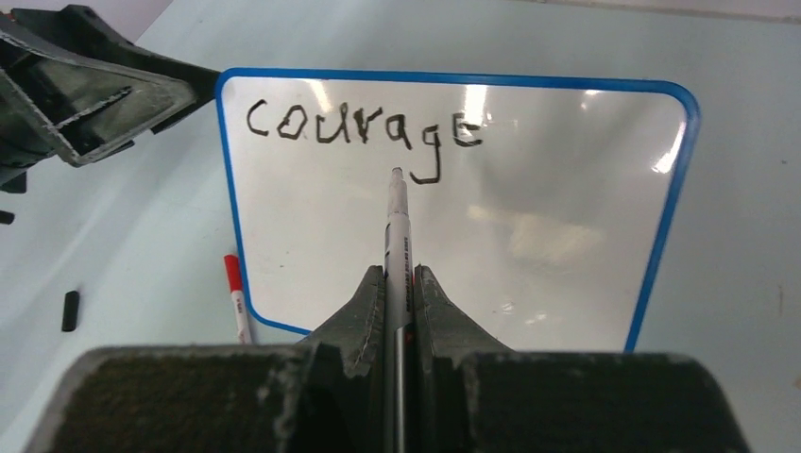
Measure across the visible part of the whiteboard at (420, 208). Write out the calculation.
Physical span ~ 29.8 cm
Edges: (231, 202), (671, 217)
Span in the image = sqrt((671 - 231)**2 + (217 - 202)**2) = 440 px
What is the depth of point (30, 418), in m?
0.376
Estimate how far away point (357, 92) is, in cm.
25.3
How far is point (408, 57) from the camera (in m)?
0.503
